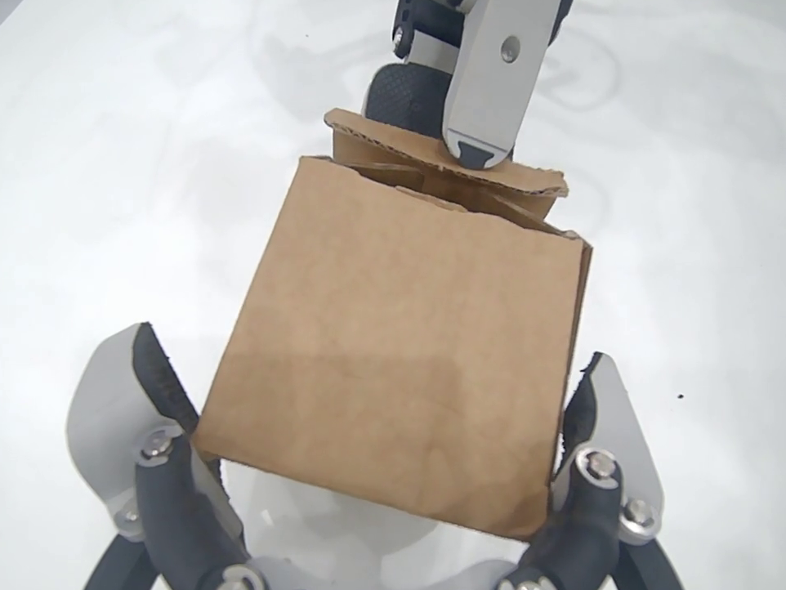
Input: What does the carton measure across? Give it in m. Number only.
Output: 0.080
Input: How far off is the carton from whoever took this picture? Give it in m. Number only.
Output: 0.090
